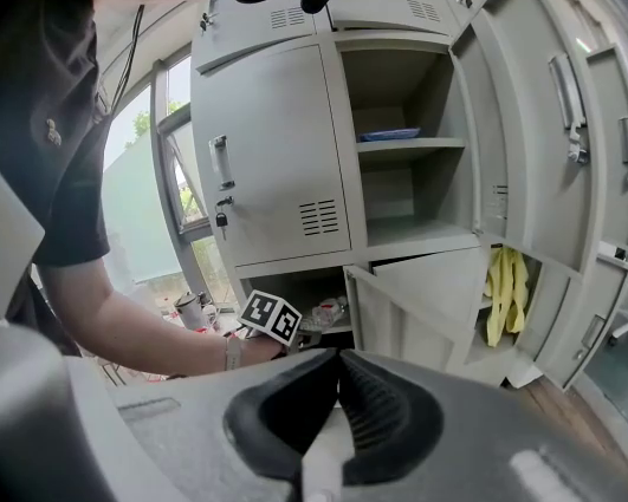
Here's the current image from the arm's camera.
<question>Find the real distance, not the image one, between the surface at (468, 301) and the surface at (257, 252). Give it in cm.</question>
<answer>51.9</answer>
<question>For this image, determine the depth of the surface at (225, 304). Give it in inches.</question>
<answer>52.7</answer>
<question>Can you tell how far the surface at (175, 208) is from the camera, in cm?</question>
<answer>118.3</answer>
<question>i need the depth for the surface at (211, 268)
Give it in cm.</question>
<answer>140.5</answer>
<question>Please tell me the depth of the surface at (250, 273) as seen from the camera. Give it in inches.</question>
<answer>15.6</answer>
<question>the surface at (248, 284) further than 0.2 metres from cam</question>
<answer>yes</answer>
